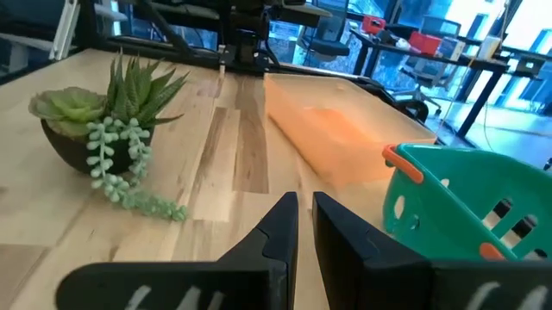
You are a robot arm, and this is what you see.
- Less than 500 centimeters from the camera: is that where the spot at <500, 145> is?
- yes
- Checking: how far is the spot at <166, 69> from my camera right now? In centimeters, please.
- Roughly 61.6 centimeters.
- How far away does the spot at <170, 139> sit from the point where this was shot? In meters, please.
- That's 0.386 meters.
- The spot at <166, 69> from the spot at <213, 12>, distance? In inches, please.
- ~21.7 inches
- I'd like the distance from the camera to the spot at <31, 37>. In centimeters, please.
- 60.7 centimeters, roughly.
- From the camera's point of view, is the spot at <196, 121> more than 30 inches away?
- no
